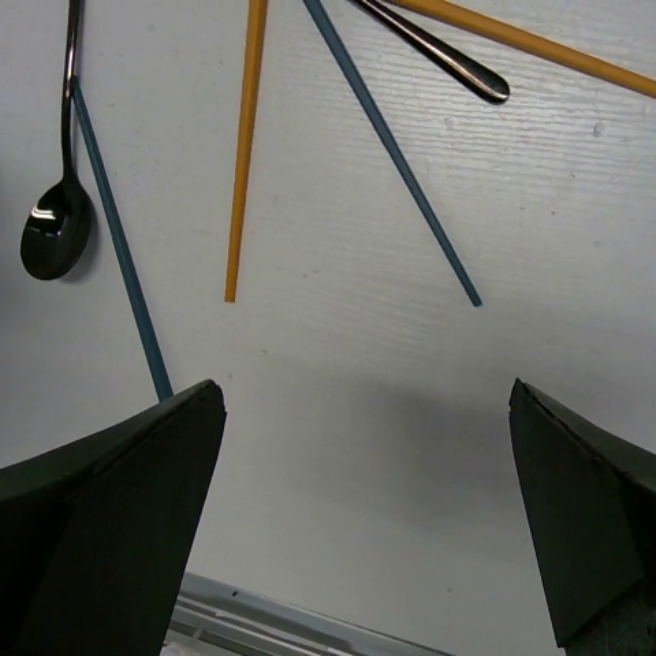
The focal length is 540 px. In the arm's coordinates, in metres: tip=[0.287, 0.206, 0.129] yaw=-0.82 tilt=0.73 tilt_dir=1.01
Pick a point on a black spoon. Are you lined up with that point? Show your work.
Black spoon: at (55, 235)
Going straight down, the gripper lands at: (430, 327)
Gap right in the picture ≈ -0.196 m
Gap up in the picture ≈ 0.043 m
Picture right, in the arm's axes = (cos(yaw), sin(yaw)) = (cos(-0.82), sin(-0.82)) = (0.682, -0.731)
Picture up, in the arm's axes = (-sin(yaw), cos(yaw)) = (0.731, 0.682)
Move = gap right × picture right + gap up × picture up = -0.196 × (0.682, -0.731) + 0.043 × (0.731, 0.682) = (-0.102, 0.173) m
Goal = tip + move = (0.287, 0.206) + (-0.102, 0.173) = (0.185, 0.379) m
Distance to move = √((-0.102)² + 0.173²) = 0.201 m
Lined up (within 0.02 m)? 0.201 ≥ 0.02, so no
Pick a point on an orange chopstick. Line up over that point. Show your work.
Orange chopstick: at (559, 51)
Going straight down, the gripper lands at: (430, 327)
Gap right in the picture ≈ 0.054 m
Gap up in the picture ≈ 0.122 m
Picture right, in the arm's axes = (cos(yaw), sin(yaw)) = (cos(-0.82), sin(-0.82)) = (0.682, -0.731)
Picture up, in the arm's axes = (-sin(yaw), cos(yaw)) = (0.731, 0.682)
Move = gap right × picture right + gap up × picture up = 0.054 × (0.682, -0.731) + 0.122 × (0.731, 0.682) = (0.126, 0.044) m
Goal = tip + move = (0.287, 0.206) + (0.126, 0.044) = (0.413, 0.250) m
Distance to move = √(0.126² + 0.044²) = 0.133 m
Already lined up (within 0.02 m)? 0.133 ≥ 0.02, so no
